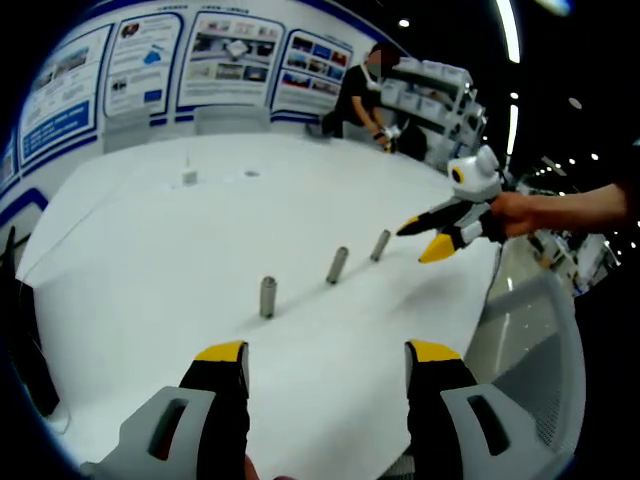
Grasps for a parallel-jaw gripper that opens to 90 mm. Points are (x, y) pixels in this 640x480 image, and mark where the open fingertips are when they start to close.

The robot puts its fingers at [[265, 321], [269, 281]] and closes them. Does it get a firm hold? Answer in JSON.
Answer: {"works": true}

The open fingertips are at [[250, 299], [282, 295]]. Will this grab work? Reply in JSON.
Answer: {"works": true}

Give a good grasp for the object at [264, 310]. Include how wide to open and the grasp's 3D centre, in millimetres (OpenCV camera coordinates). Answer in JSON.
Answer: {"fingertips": [[251, 297], [283, 302]], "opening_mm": 33, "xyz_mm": [-57, 57, 207]}

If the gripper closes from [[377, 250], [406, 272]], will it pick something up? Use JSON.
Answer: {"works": false, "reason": "finger_hits_object"}

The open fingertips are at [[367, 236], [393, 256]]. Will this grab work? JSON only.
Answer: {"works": true}

